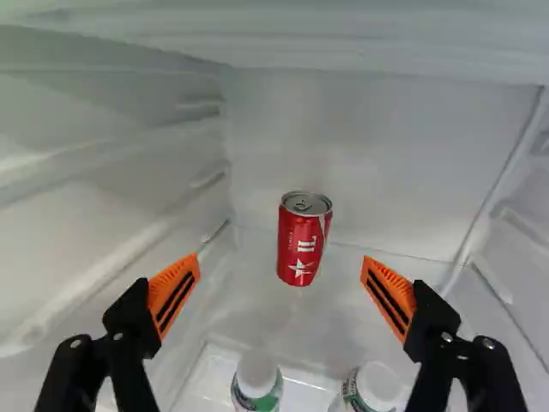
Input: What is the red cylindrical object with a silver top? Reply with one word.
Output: Can
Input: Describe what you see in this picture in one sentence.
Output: My open gripper with orange-padded fingers is reaching into a white, fridge-like compartment where a red drink can stands near the back and two white-capped bottles are in front.
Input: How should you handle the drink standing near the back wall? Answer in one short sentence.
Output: Grip it gently around its sides and keep it upright so it doesn't get dented or spill.
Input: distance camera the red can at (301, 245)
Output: about 8.4 inches
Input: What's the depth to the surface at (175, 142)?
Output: about 8.1 inches
